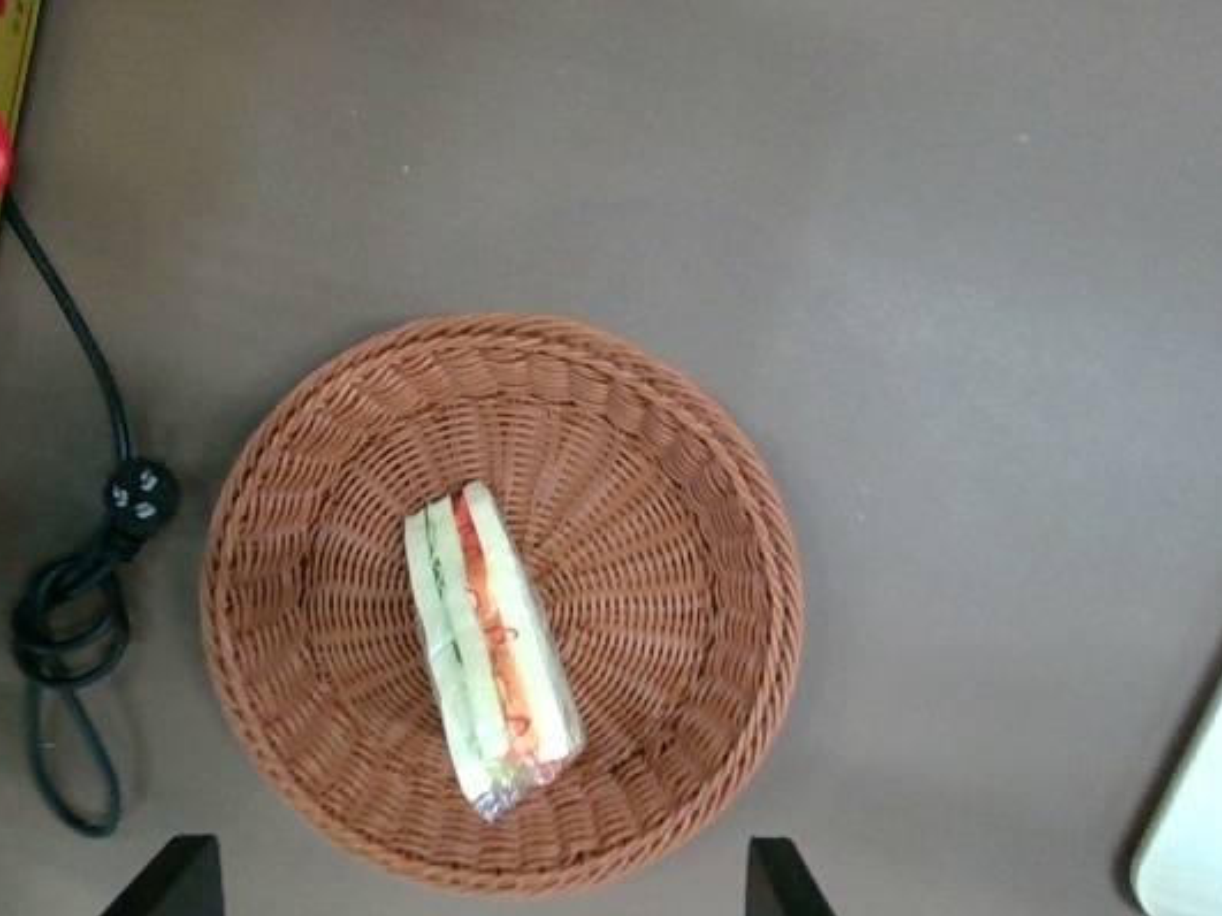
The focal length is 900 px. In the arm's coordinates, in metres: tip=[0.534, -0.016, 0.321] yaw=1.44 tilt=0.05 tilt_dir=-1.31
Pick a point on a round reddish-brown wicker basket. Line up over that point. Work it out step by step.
Round reddish-brown wicker basket: pixel (640, 507)
Spot straight below the gripper: (557, 558)
Gap right in the picture ≈ 0.043 m
Gap up in the picture ≈ 0.027 m
Picture right, in the arm's axes = (cos(yaw), sin(yaw)) = (cos(1.44), sin(1.44)) = (0.130, 0.991)
Picture up, in the arm's axes = (-sin(yaw), cos(yaw)) = (-0.991, 0.130)
Move = gap right * picture right + gap up * picture up = 0.043 * (0.130, 0.991) + 0.027 * (-0.991, 0.130) = (-0.021, 0.046) m
Goal = tip + move = (0.534, -0.016) + (-0.021, 0.046) = (0.513, 0.030) m
Distance to move = sqrt((-0.021)^2 + 0.046^2) = 0.051 m
Lined up already (within 0.02 m)? 0.051 >= 0.02, so no
